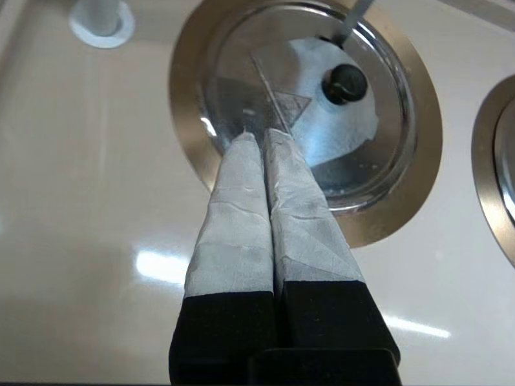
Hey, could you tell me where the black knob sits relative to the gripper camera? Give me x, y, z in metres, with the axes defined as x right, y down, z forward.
[0.124, -0.085, 0.418]
